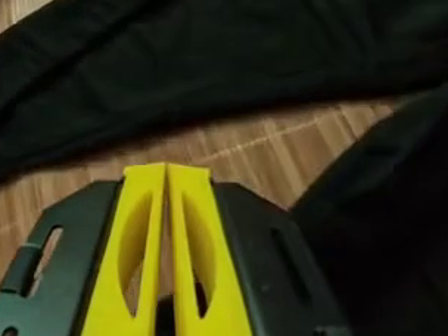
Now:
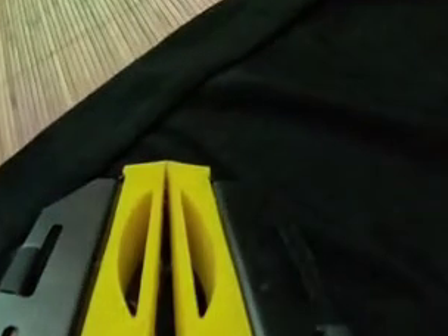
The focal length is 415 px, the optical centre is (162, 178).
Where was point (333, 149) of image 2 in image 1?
[429, 231]
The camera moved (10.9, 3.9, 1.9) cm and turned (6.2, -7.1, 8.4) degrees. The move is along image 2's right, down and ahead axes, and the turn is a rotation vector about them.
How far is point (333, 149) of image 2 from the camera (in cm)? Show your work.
In image 1: (429, 231)
Lens distortion: too large to triangulate
Estimated depth ~ 16.4 cm
